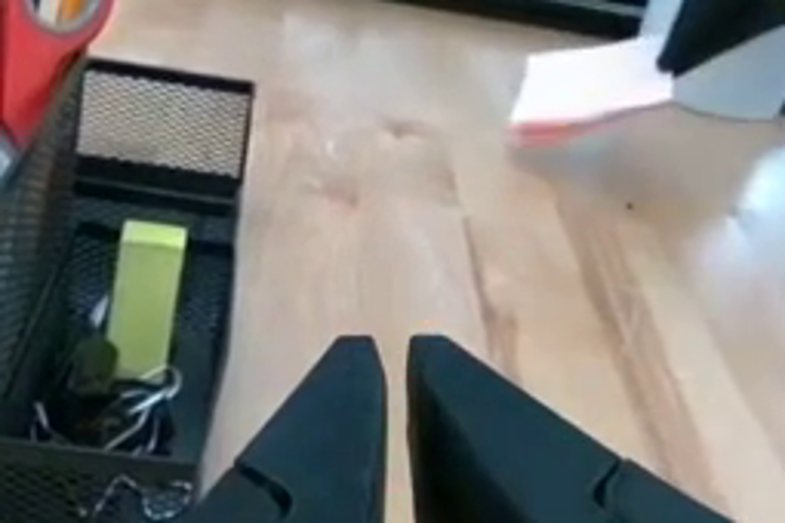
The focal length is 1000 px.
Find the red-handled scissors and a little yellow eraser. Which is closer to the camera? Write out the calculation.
Red-handled scissors: pixel (7, 44), depth ≈ 25.9 cm
Little yellow eraser: pixel (149, 241), depth ≈ 31.1 cm
Comparison: 25.9 < 31.1
Closer: red-handled scissors
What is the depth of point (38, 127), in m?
0.242
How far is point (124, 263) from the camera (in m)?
0.308
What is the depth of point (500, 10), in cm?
69.2
